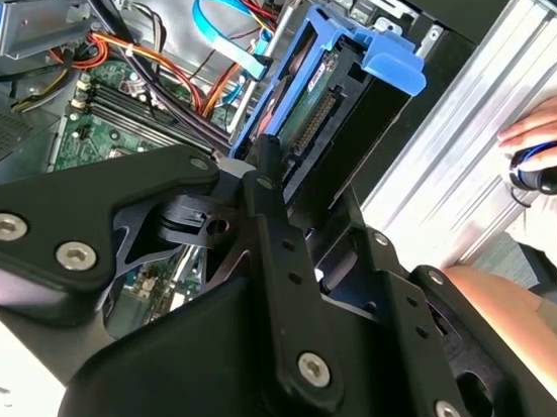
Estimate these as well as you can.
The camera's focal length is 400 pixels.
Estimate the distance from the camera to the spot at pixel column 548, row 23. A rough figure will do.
Approximately 15 inches

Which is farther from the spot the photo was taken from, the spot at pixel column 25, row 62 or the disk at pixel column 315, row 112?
The spot at pixel column 25, row 62

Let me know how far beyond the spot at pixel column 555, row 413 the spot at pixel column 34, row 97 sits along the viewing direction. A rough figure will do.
Approximately 11 inches

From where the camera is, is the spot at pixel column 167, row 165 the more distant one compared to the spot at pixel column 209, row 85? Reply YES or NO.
NO

